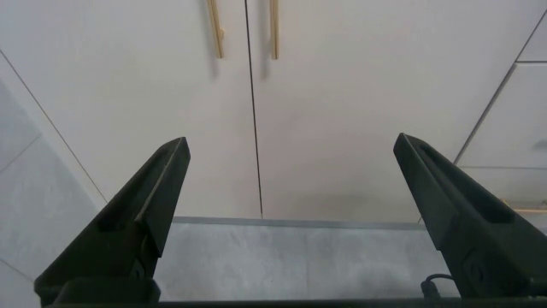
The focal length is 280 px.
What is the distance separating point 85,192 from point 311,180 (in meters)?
0.496

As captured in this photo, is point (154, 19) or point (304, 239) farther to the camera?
point (304, 239)

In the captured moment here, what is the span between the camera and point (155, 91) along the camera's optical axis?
1.432ft

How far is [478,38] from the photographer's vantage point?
0.382 metres

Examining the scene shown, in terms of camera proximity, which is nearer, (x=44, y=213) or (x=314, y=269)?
(x=44, y=213)

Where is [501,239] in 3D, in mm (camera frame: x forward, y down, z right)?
(73, 22, 60)

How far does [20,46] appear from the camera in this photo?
1.294ft

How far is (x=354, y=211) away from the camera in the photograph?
66.2 cm

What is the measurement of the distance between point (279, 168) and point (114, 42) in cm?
34.2

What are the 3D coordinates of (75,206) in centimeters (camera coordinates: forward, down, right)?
(58.9, 10.7, -42.2)

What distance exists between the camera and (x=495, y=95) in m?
0.449

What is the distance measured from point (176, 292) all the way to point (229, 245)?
0.538 feet

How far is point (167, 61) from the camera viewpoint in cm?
40.3

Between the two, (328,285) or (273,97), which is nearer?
(273,97)

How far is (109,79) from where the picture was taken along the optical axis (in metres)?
0.424

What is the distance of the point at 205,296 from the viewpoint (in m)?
0.669

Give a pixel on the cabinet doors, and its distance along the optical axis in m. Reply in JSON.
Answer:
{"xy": [343, 102], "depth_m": 0.452}

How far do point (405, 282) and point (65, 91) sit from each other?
31.52 inches
